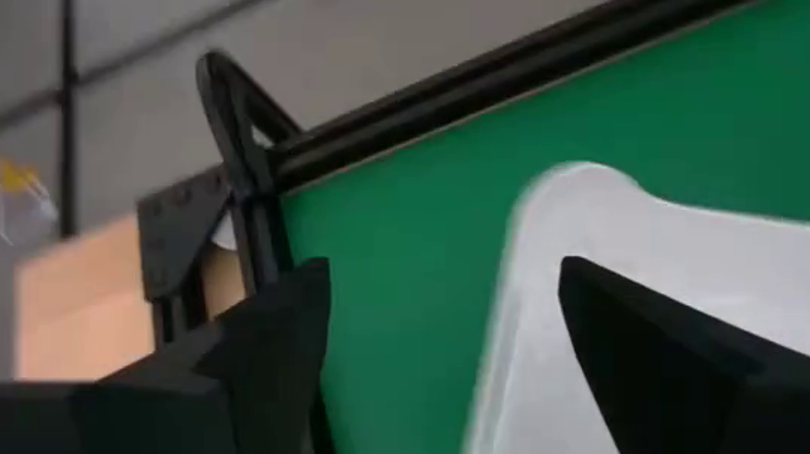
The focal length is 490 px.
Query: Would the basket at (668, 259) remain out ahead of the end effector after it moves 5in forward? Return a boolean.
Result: false
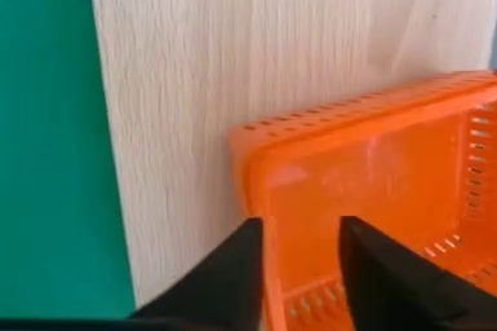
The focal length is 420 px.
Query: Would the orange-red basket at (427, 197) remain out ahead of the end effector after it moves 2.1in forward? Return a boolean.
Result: true
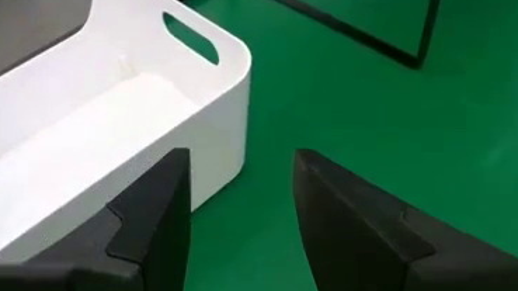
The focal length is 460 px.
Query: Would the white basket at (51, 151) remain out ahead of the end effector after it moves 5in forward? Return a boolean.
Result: true
